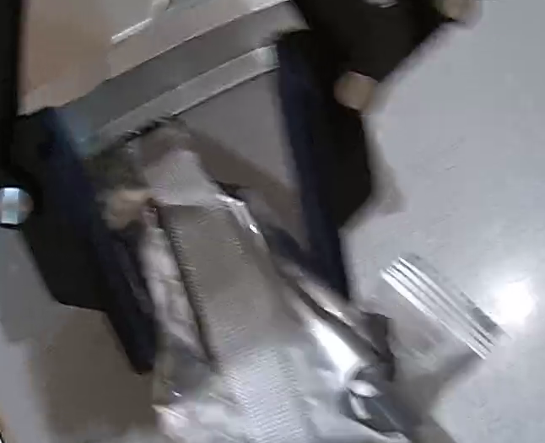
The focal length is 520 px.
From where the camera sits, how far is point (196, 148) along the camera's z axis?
0.578ft

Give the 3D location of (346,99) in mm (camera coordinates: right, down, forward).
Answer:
(13, -23, 93)

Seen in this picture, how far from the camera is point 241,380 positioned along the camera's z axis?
0.115 m

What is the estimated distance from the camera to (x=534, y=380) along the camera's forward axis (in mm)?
134

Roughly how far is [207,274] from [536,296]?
0.099 meters

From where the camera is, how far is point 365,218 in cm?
16.1

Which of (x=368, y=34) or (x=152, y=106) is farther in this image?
(x=152, y=106)

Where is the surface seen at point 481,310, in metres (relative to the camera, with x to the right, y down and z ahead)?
(0.062, 0.025, 0.145)

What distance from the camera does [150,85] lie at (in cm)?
17.2

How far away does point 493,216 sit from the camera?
0.159 meters

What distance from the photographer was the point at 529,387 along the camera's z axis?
133 millimetres

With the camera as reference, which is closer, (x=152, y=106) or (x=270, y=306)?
(x=270, y=306)

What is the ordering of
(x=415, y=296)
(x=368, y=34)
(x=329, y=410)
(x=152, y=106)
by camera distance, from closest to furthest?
1. (x=368, y=34)
2. (x=329, y=410)
3. (x=415, y=296)
4. (x=152, y=106)

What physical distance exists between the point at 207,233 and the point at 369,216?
5.6cm

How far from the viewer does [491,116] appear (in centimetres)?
17.7

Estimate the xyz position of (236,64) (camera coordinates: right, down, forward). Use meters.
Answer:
(-0.013, -0.057, 0.181)

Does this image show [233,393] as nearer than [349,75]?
No

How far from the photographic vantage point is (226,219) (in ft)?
0.425

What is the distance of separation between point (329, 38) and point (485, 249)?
0.316 feet

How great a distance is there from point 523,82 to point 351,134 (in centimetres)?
12.5

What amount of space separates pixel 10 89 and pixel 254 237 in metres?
0.069

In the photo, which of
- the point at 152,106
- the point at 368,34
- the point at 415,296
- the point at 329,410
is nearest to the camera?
the point at 368,34

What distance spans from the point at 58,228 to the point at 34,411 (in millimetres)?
84
